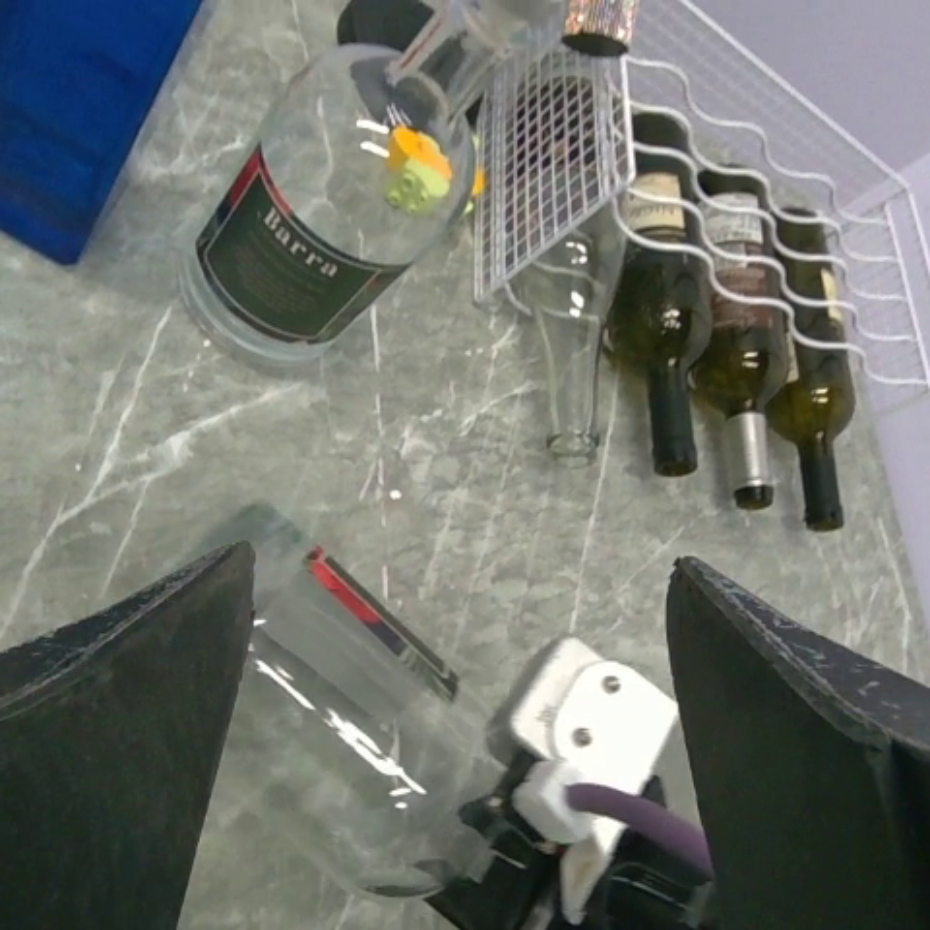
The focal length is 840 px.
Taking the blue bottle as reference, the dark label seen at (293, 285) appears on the right side in the photo.
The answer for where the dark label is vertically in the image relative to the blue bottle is down.
